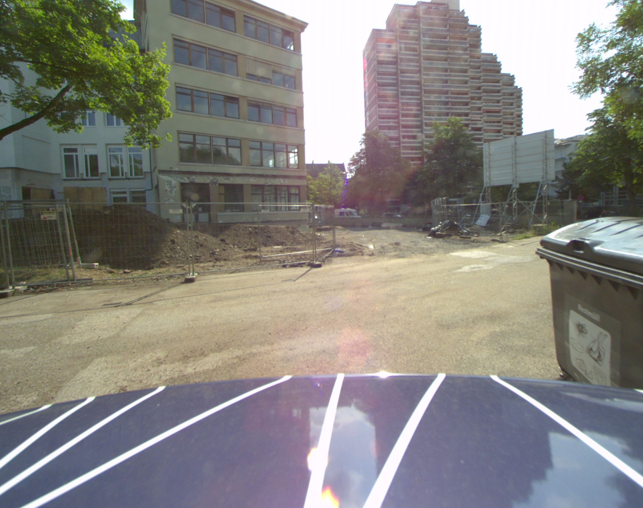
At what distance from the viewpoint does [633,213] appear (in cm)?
3625

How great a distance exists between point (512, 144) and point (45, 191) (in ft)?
129

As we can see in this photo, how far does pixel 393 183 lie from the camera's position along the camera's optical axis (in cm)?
3618

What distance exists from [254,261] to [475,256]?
8.83 metres

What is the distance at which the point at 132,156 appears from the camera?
93.8ft

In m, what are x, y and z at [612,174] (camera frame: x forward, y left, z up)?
(29.95, -32.04, 8.62)

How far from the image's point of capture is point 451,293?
6217 mm

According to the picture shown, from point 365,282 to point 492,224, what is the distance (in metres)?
17.0

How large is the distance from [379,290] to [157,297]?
16.2ft

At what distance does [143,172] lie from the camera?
1128 inches

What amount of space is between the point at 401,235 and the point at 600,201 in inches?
1267

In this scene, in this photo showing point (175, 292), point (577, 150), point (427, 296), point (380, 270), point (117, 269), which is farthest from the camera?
point (577, 150)

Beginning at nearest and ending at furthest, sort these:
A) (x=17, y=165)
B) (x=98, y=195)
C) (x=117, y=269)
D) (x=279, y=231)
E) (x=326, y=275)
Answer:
(x=326, y=275) → (x=117, y=269) → (x=279, y=231) → (x=17, y=165) → (x=98, y=195)

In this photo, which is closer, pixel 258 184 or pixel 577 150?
pixel 258 184

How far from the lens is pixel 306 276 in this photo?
8.70m

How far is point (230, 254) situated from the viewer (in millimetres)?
12740

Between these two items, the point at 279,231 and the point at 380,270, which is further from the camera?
the point at 279,231

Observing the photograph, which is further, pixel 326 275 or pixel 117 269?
pixel 117 269

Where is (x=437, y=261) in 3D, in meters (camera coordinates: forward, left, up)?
(10.80, -4.31, -0.26)

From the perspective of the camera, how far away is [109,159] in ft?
93.6

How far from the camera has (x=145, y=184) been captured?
28973mm

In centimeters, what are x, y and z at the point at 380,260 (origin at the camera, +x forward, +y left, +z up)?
(1103, -223, -23)

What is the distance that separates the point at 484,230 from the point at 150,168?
29364 mm
